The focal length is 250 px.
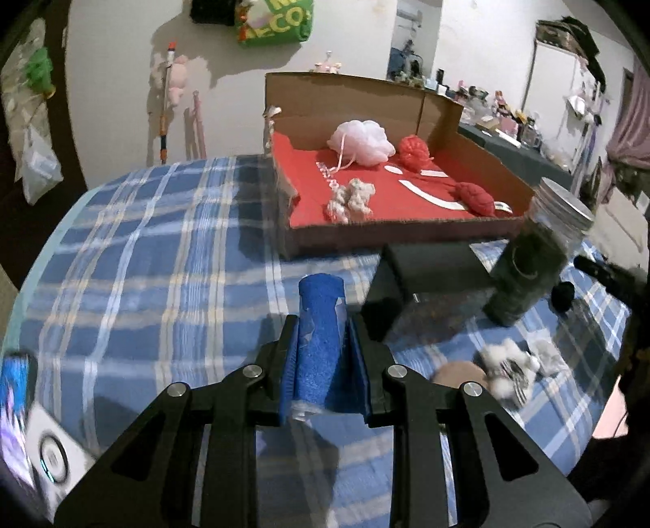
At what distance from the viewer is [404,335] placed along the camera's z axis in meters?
0.141

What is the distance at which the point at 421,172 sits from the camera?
39.7cm

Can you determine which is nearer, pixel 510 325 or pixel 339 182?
pixel 510 325

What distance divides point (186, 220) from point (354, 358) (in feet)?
0.740

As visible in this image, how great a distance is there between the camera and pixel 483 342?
0.552 feet

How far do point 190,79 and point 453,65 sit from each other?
4.792 ft

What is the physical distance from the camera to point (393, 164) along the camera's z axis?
1.298 ft

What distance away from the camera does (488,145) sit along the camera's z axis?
2.336 ft

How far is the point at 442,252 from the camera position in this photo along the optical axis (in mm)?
140

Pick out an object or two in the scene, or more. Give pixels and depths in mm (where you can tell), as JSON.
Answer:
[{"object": "black pompom", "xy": [562, 294]}, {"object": "rolled blue sponge cloth", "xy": [319, 325], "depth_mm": 109}, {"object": "red puff", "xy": [414, 150], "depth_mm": 373}, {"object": "red cloth", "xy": [475, 197], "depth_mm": 304}, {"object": "phone", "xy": [16, 385]}, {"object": "pale pink puff", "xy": [361, 135], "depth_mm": 316}]

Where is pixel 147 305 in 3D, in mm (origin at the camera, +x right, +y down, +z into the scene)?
(-139, 37, 162)

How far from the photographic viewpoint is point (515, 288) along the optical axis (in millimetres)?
160

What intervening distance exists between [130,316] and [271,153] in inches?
7.47

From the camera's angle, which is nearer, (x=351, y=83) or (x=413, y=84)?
(x=351, y=83)

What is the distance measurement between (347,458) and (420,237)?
198 mm

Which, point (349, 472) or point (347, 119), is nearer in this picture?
point (349, 472)

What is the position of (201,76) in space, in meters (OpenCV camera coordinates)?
(-0.561, -0.843, 0.827)

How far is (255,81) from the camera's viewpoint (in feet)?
3.049
